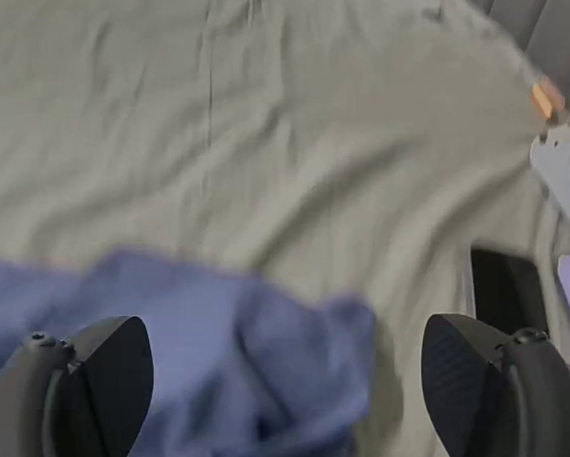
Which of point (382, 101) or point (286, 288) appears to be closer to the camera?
point (286, 288)

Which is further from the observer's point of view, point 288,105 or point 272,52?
point 272,52

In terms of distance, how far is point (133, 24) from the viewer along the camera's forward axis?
1.352 feet

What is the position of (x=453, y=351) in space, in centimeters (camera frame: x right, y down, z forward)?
(4.9, 3.8, 10.1)

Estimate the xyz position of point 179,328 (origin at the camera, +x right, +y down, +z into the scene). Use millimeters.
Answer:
(-61, 60, 211)

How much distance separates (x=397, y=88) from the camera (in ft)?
1.373

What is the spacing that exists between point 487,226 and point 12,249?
395 mm

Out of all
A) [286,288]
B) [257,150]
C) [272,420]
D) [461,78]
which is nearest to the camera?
[272,420]

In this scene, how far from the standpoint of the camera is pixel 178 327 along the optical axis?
0.692 feet

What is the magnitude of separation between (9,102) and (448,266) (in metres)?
0.443

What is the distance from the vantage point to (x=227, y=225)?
273 millimetres

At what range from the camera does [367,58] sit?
0.450m

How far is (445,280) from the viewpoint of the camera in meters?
0.276

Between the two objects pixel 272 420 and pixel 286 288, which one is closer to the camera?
pixel 272 420

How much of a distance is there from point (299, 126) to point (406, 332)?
0.212 metres

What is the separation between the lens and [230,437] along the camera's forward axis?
17.4cm

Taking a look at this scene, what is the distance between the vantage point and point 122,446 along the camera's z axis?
8.7 cm

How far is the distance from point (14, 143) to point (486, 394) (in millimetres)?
369

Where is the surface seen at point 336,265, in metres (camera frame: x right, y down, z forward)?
(0.038, 0.027, 0.270)

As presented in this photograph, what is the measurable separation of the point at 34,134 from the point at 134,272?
0.577 feet

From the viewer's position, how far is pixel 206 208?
278 millimetres

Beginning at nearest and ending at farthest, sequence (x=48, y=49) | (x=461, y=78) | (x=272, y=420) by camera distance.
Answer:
(x=272, y=420), (x=48, y=49), (x=461, y=78)

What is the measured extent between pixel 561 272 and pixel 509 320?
95mm
